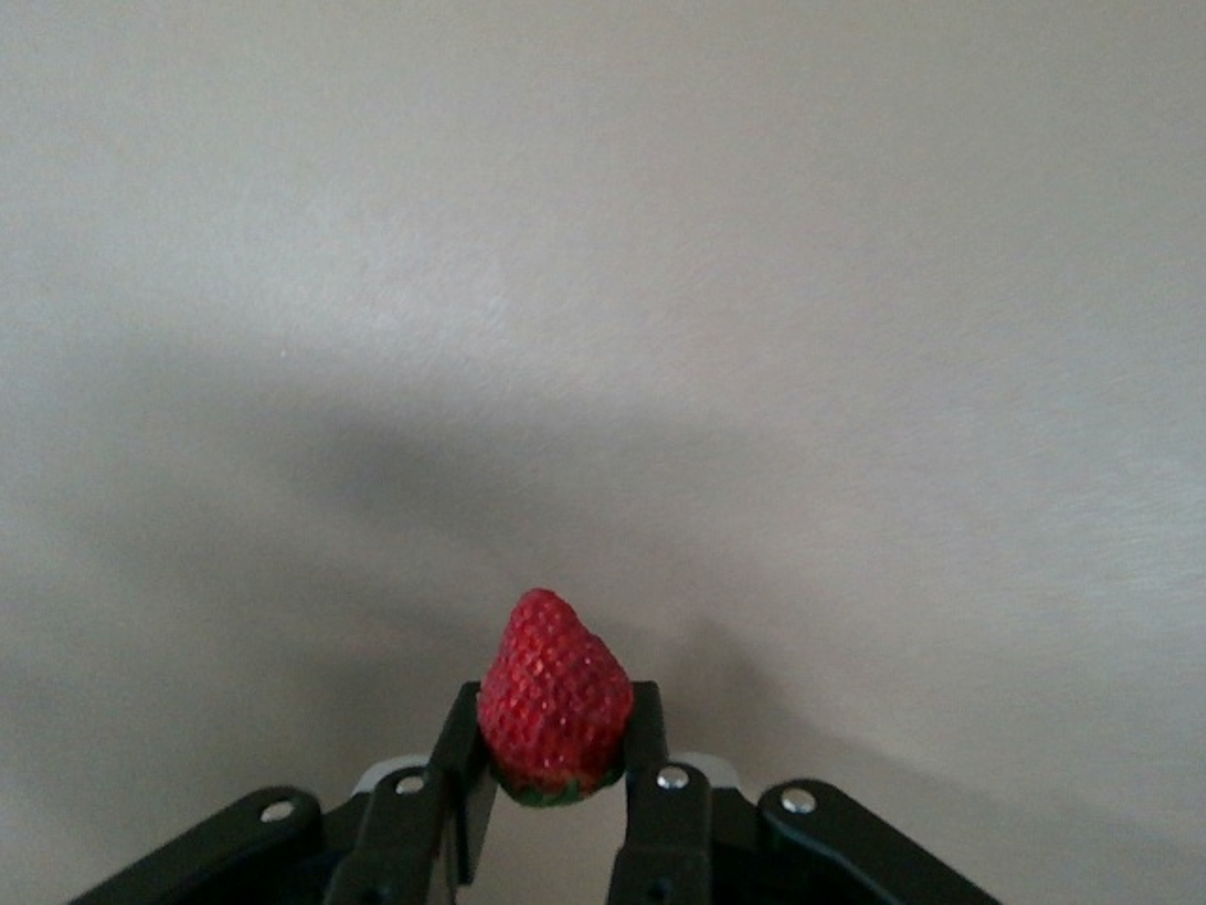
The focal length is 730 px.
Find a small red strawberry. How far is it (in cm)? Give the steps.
Position in the image: (554, 702)
Endpoints: (537, 806), (572, 609)
Size in pixels = √((572 − 537)² + (806 − 609)²) = 200 px
Actual size ≈ 3.7 cm
Distance = focal length × actual size / size in pixels = 730 × 3.7 / 200 = 13.5 cm
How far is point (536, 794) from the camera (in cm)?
13.1
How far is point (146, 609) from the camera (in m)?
0.239
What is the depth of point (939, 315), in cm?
18.2
